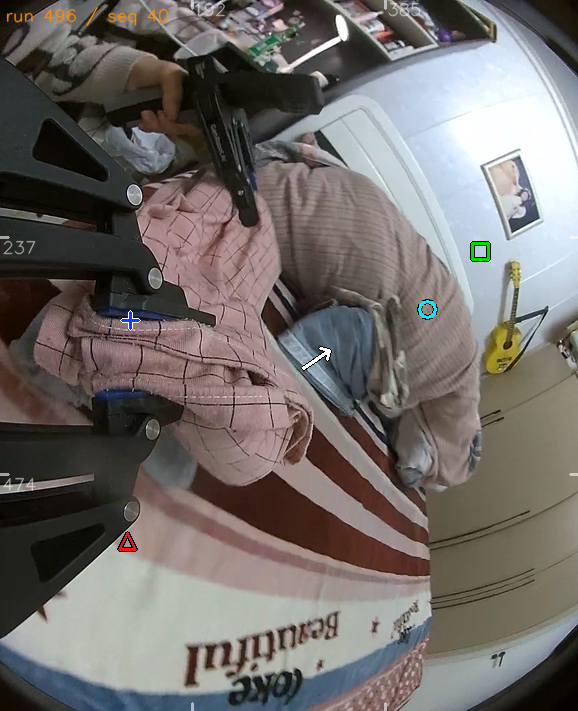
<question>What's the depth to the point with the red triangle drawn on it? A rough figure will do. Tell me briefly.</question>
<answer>Roughly 6 inches from the viewpoint.</answer>
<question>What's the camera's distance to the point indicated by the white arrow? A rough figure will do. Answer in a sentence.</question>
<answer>The depth is 19 inches.</answer>
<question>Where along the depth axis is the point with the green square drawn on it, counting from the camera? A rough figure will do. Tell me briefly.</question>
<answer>Maybe 49 inches.</answer>
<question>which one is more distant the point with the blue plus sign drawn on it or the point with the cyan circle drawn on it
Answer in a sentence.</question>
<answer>I think the point with the cyan circle drawn on it.</answer>
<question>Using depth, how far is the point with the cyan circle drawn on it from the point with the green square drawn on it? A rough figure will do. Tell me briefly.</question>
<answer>Somewhere around 50 inches.</answer>
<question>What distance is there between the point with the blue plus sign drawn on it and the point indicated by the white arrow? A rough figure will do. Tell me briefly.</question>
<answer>16 inches or so.</answer>
